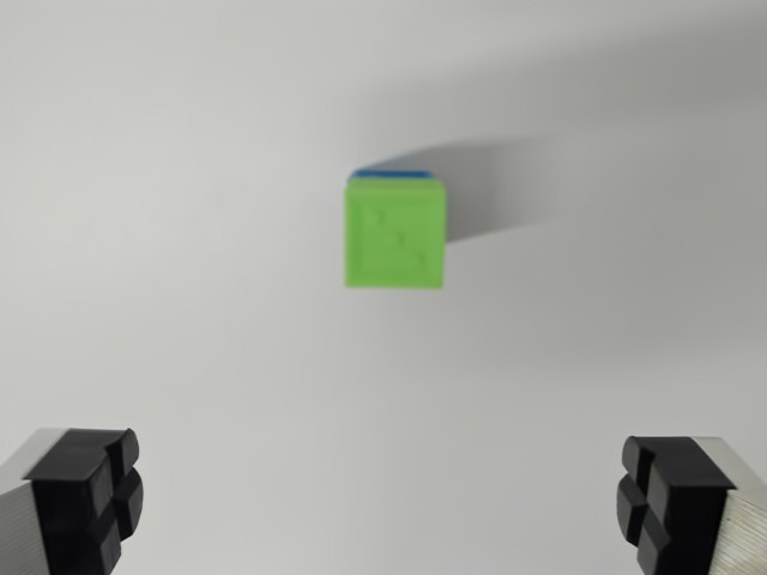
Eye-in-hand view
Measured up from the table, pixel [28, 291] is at 0.000 m.
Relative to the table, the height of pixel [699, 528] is 0.343 m.
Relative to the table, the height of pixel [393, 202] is 0.104 m.
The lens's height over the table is 0.420 m.
